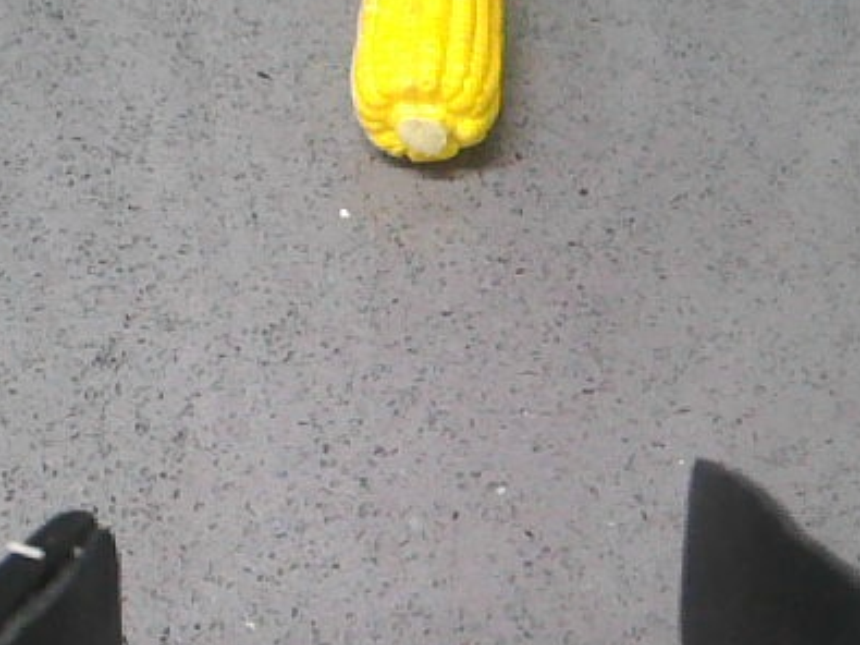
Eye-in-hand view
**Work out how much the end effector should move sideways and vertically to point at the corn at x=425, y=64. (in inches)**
Jog 0.3in to the right and 0.7in up.

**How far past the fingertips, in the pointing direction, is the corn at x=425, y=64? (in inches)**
9.9in.

